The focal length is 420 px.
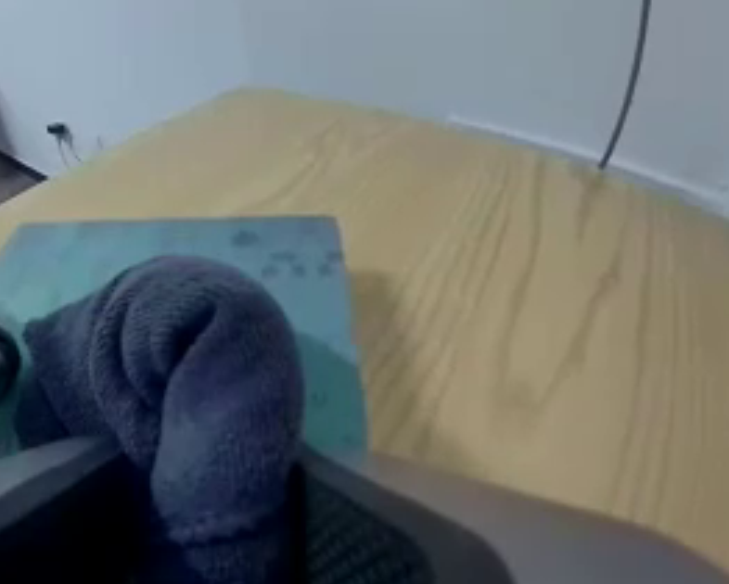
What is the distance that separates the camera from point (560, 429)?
0.18 metres

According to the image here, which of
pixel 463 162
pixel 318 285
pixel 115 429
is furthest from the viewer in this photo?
pixel 463 162

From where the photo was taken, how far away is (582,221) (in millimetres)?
288

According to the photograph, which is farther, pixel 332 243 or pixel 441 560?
pixel 332 243

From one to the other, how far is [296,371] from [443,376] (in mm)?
105

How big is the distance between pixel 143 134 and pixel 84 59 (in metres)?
1.00

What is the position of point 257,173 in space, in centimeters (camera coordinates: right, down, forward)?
(-7.3, -8.5, 28.8)

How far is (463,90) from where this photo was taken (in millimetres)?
491

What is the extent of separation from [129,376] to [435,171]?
10.68 inches

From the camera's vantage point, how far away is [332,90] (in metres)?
0.57

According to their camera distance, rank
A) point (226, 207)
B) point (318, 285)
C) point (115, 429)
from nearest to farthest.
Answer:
point (115, 429) → point (318, 285) → point (226, 207)

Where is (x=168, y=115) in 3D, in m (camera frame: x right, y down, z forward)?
(-0.458, -0.436, 0.888)

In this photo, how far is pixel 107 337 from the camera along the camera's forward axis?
8.8 cm

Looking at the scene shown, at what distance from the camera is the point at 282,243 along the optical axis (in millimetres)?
179

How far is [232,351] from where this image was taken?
0.09m

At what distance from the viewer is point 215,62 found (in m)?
0.73

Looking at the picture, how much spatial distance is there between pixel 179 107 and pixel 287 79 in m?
0.43

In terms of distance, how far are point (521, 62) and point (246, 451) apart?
0.49m

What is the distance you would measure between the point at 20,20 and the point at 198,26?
983mm

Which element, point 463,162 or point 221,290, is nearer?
point 221,290

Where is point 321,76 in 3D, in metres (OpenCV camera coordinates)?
(-0.046, -0.306, 0.562)

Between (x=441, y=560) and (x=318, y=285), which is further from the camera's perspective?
(x=318, y=285)

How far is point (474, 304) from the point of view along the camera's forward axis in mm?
224
